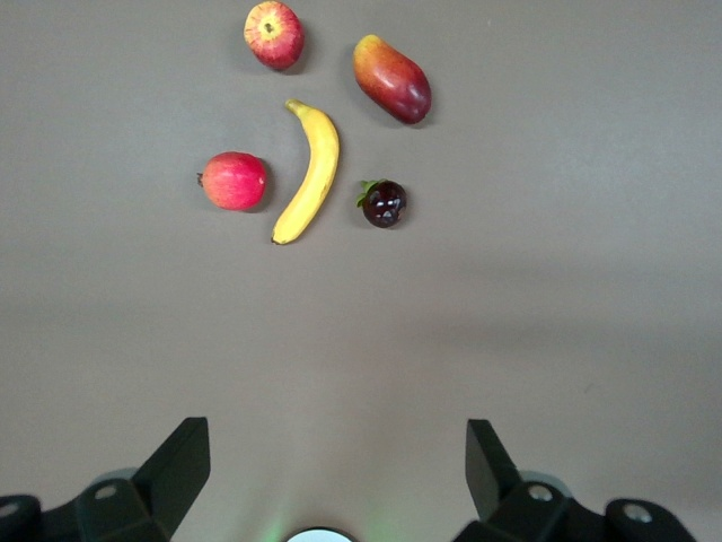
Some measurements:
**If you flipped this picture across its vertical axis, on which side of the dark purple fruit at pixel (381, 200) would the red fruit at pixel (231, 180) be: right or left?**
right

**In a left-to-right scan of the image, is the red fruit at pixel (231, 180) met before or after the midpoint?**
before

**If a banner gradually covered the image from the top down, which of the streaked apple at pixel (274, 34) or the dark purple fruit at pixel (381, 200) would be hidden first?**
the streaked apple

